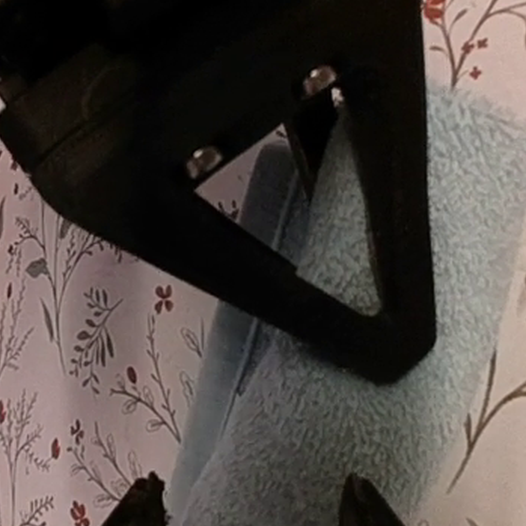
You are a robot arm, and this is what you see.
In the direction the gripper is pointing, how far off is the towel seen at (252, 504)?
About 1.1cm.

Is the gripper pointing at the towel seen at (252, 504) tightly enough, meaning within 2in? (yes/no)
Yes.

